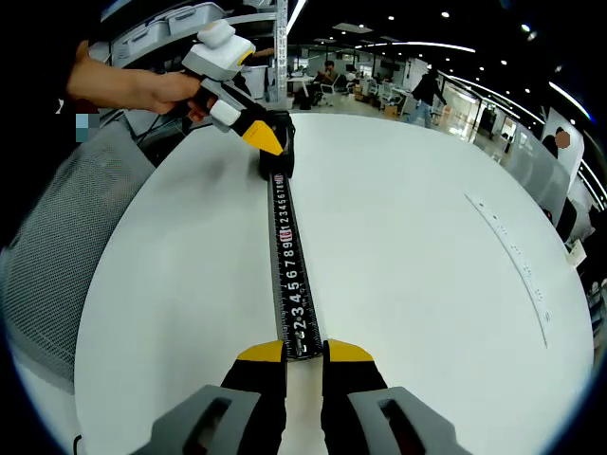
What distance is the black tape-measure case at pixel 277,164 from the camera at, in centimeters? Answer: About 23.9cm from the camera.
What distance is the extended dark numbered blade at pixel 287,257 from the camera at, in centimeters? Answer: About 16.0cm from the camera.
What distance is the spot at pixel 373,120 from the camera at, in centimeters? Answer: About 52.3cm from the camera.
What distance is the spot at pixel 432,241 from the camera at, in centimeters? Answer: About 19.3cm from the camera.
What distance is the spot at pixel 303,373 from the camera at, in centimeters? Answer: About 11.3cm from the camera.
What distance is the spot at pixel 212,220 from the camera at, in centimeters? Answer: About 20.5cm from the camera.
